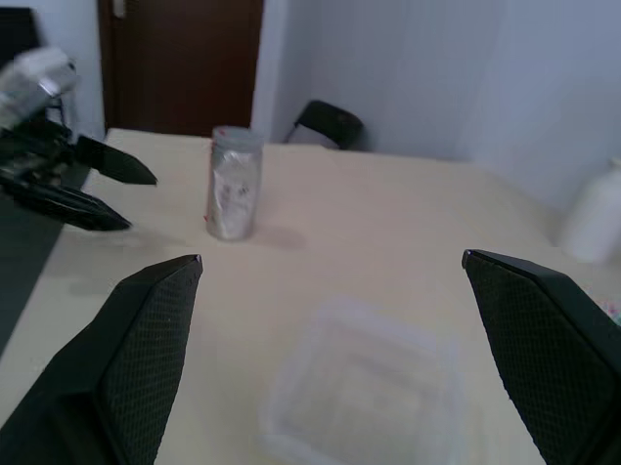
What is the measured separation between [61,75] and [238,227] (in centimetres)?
20.1

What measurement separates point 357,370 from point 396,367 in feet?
0.102

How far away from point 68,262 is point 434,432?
30.7cm

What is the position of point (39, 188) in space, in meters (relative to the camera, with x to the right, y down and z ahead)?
(-0.201, -0.033, 0.279)

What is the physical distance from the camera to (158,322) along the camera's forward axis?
0.072 m

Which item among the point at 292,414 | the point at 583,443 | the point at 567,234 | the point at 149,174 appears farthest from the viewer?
the point at 567,234

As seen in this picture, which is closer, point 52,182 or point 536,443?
point 536,443

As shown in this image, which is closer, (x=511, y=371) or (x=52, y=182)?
(x=511, y=371)

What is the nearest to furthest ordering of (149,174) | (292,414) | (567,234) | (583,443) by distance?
(583,443), (292,414), (149,174), (567,234)

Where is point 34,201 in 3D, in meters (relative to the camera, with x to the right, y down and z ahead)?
(-0.208, -0.023, 0.283)

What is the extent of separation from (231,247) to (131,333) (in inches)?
12.97

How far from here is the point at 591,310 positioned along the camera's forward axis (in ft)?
0.221

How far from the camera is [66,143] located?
0.965 feet

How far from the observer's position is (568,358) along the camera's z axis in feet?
0.212

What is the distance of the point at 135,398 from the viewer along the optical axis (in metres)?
0.062

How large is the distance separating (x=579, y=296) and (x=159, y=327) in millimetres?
78

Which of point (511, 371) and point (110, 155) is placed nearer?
point (511, 371)

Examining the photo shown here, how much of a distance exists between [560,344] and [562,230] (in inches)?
23.38

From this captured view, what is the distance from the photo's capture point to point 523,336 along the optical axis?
0.076 metres

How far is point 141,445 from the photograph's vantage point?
0.209 ft

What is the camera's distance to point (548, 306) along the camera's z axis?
0.229 ft

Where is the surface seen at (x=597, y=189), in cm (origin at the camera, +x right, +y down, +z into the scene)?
(39.4, -6.0, 52.9)

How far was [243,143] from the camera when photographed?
0.369 metres
